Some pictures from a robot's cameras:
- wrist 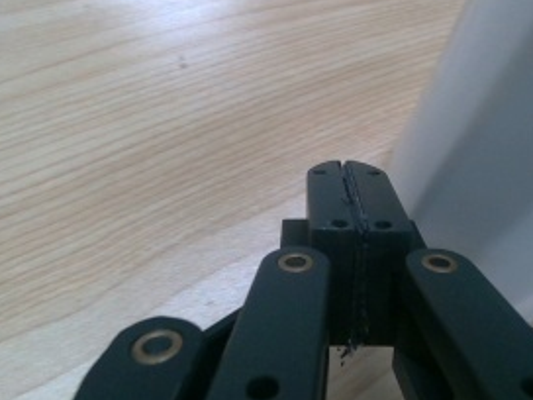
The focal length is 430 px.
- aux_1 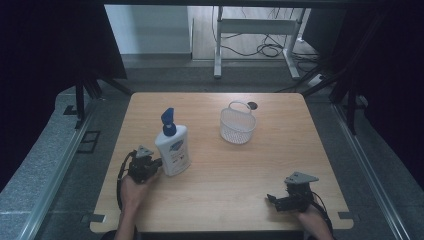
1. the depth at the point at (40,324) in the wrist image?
roughly 4.6 in
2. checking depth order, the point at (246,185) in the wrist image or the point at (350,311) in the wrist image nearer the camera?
the point at (350,311) in the wrist image
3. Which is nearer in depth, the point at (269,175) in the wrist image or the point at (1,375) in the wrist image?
the point at (1,375) in the wrist image
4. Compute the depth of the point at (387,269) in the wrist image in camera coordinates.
roughly 3.2 in
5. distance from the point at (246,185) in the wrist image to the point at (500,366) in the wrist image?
roughly 3.8 in
